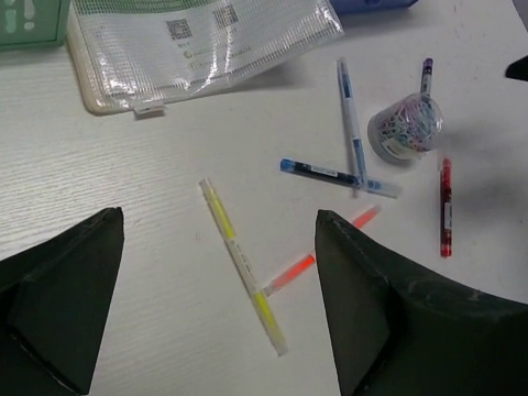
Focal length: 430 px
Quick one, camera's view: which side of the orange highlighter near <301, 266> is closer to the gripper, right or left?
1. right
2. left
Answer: 2.
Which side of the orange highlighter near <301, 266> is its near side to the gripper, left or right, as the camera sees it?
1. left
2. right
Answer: 1.
